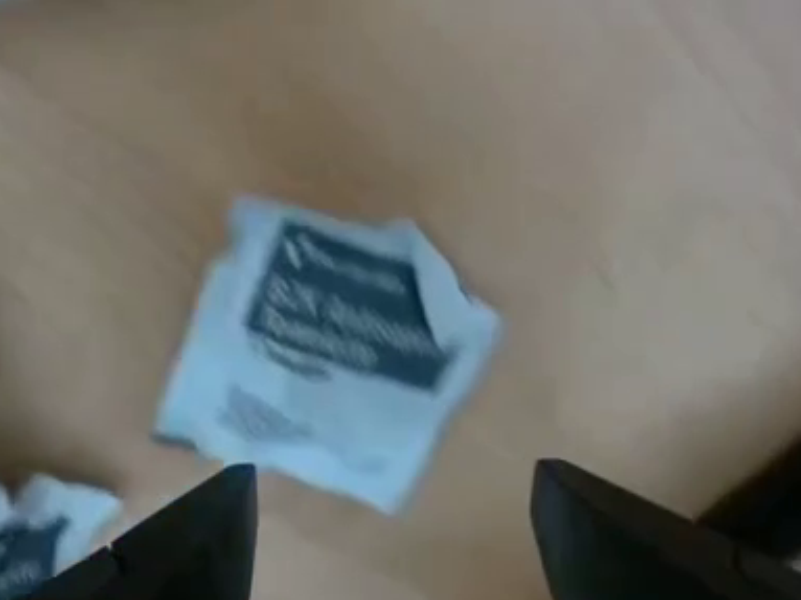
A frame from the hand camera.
Q1. What is the depth gap between the gripper fingertips and the white packet seen at 339,339, along the approach direction only?
A1. 1.2 cm

Q2. Which way should you move, and how far in each direction, so you point directly at the white packet seen at 339,339?
A2. left: 0.8 cm, up: 2.1 cm

